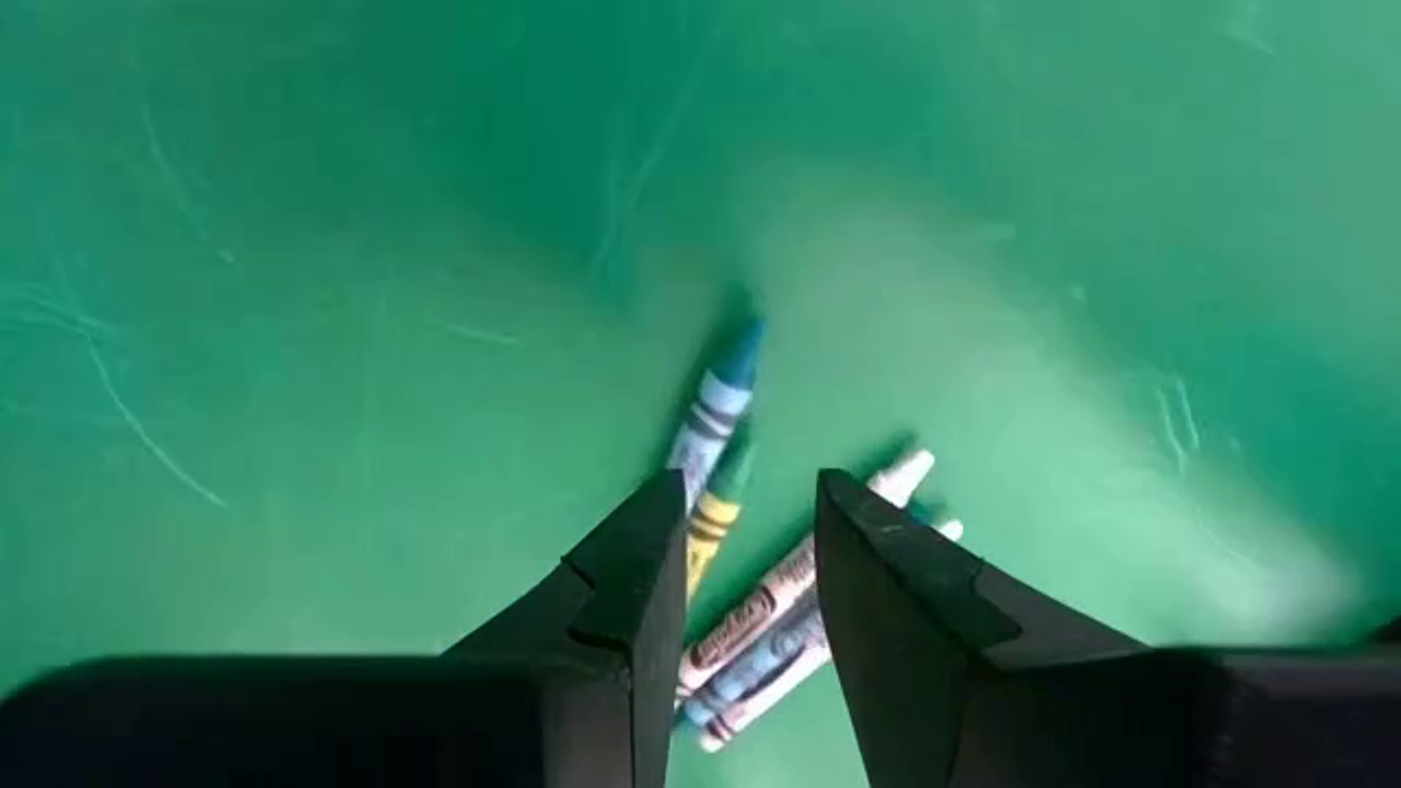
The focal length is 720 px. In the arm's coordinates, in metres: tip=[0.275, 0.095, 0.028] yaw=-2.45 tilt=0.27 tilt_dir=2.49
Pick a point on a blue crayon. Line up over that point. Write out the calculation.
Blue crayon: pixel (727, 384)
Going straight down, the gripper lands at: (748, 409)
Error right in the image ≈ -0.004 m
Error up in the image ≈ 0.006 m
Image right, in the arm's axes = (cos(yaw), sin(yaw)) = (cos(-2.45), sin(-2.45)) = (-0.770, -0.638)
Image up, in the arm's axes = (-sin(yaw), cos(yaw)) = (0.638, -0.770)
Move = error right × image right + error up × image up = -0.004 × (-0.770, -0.638) + 0.006 × (0.638, -0.770) = (0.007, -0.002) m
Target = tip + move = (0.275, 0.095) + (0.007, -0.002) = (0.282, 0.093) m
Distance to move = √(0.007² + (-0.002)²) = 0.007 m
Lined up before moving (within 0.02 m)? 0.007 < 0.02, so yes
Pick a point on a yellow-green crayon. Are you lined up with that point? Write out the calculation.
Yellow-green crayon: pixel (716, 506)
Going straight down, the gripper lands at: (748, 409)
Error right in the image ≈ -0.006 m
Error up in the image ≈ -0.021 m
Image right, in the arm's axes = (cos(yaw), sin(yaw)) = (cos(-2.45), sin(-2.45)) = (-0.770, -0.638)
Image up, in the arm's axes = (-sin(yaw), cos(yaw)) = (0.638, -0.770)
Move = error right × image right + error up × image up = -0.006 × (-0.770, -0.638) + (-0.021) × (0.638, -0.770) = (-0.009, 0.020) m
Target = tip + move = (0.275, 0.095) + (-0.009, 0.020) = (0.266, 0.115) m
Distance to move = √((-0.009)² + 0.020²) = 0.022 m
Lined up (within 0.02 m)? 0.022 ≥ 0.02, so no
